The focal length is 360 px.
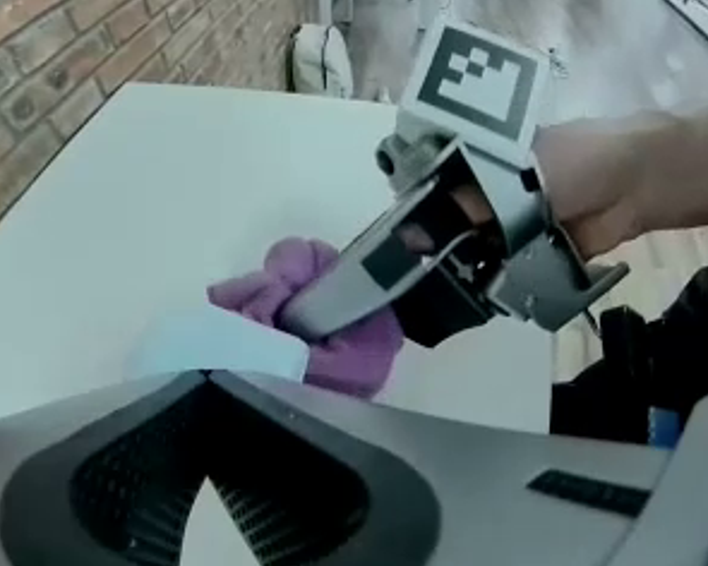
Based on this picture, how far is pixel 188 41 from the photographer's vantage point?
2.009 feet

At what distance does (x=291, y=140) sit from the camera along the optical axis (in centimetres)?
44.2

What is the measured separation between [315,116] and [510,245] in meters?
0.374

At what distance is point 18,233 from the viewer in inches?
11.94

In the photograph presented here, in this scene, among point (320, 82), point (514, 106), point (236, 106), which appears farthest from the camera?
point (320, 82)

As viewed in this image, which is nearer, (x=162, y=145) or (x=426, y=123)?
(x=426, y=123)

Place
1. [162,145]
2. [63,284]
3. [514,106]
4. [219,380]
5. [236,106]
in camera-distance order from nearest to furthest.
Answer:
[219,380]
[514,106]
[63,284]
[162,145]
[236,106]

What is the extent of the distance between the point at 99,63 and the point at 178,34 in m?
0.257

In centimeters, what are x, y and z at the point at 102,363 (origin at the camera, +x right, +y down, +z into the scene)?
(-21.8, 8.5, 28.0)

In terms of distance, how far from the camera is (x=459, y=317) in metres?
0.245

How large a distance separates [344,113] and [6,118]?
0.451 meters

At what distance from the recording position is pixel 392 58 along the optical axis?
2.033m

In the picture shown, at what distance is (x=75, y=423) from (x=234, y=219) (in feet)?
1.097

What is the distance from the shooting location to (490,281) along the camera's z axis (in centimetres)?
20.0

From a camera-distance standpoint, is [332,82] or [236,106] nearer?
[236,106]

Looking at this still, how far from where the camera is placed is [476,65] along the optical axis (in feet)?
0.545

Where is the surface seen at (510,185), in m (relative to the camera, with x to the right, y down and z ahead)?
(0.072, -0.040, 0.168)

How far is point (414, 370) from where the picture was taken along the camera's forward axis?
32.9cm

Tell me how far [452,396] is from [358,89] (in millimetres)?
1885

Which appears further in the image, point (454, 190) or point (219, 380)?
point (454, 190)

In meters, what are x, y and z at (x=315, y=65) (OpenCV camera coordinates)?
(-0.105, -0.886, 1.353)

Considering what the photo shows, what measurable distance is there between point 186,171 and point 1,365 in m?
0.306

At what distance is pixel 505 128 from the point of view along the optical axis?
0.165 metres
